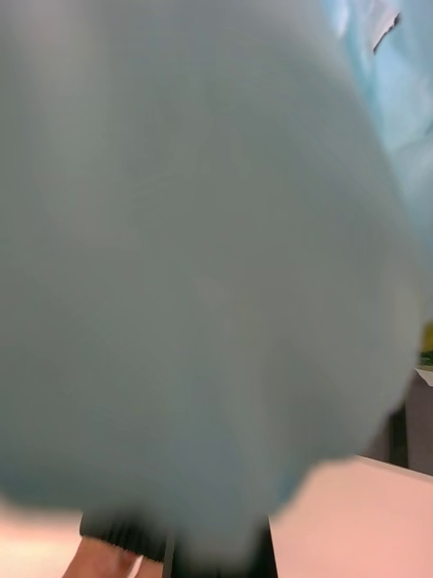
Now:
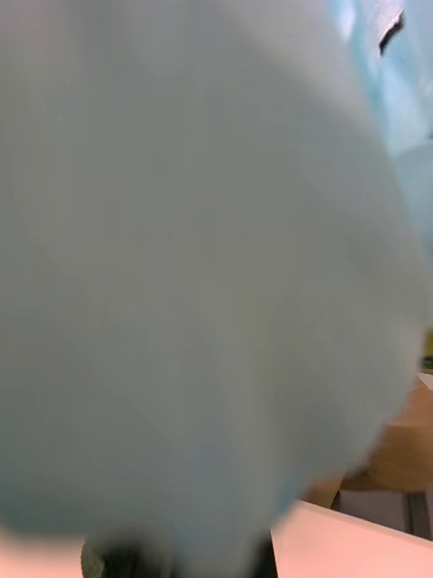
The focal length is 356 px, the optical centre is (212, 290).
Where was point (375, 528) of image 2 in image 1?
[360, 459]
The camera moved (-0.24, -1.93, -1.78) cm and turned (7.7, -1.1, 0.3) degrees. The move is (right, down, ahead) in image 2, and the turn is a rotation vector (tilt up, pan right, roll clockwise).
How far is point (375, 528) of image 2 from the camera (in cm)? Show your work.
Match in image 1: (360, 459)
Lens distortion: small
With the camera's turn undone = (360, 459) rotated by (-7.7, 1.1, -0.3) degrees = (381, 523)
Disparity in x = 381 − 375 = 6 px, too small to triangulate
Estimated depth ≈ 43.0 cm
